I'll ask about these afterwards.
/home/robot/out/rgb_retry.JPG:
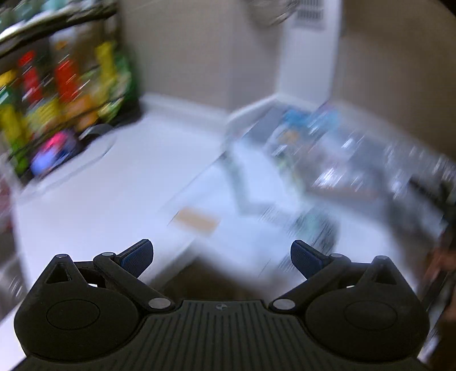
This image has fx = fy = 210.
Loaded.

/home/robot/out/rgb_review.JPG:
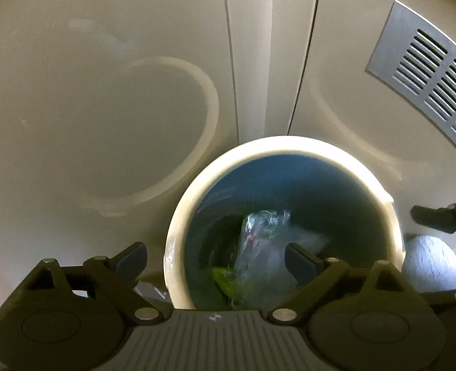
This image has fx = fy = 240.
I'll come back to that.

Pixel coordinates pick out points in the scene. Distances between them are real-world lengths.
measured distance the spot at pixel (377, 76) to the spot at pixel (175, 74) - 19.9 cm
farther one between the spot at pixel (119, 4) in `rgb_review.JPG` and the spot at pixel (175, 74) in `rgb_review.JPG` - the spot at pixel (175, 74) in `rgb_review.JPG`
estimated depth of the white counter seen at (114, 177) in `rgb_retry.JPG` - 41.8 cm
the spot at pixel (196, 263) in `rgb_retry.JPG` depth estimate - 27.8 cm
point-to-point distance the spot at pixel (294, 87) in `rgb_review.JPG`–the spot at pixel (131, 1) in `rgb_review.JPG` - 22.6 cm
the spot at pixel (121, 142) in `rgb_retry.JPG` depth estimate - 52.5 cm
